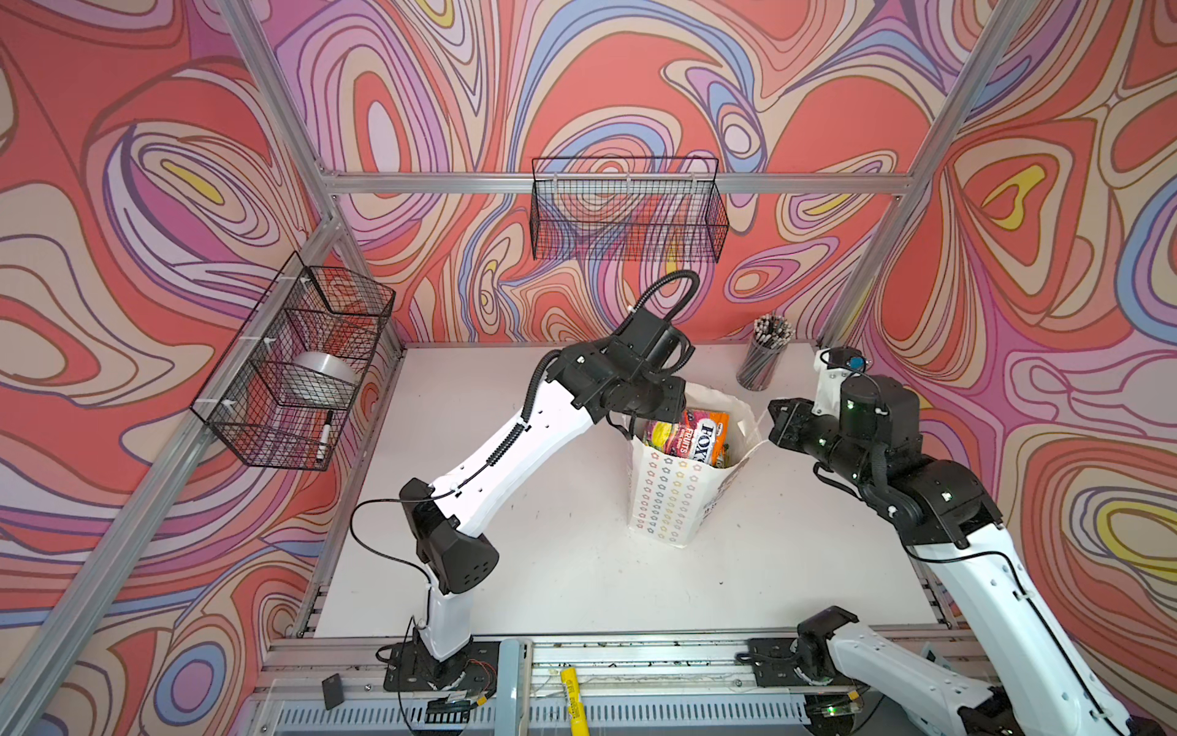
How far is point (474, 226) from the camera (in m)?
1.017
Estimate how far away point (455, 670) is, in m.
0.660
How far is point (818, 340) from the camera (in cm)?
128.0
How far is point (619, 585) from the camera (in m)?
0.845
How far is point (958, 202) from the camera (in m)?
0.837
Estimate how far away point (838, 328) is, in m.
1.218
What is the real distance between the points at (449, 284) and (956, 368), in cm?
109.4
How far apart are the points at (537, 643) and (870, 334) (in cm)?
101.8
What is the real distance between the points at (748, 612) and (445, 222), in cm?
101.0
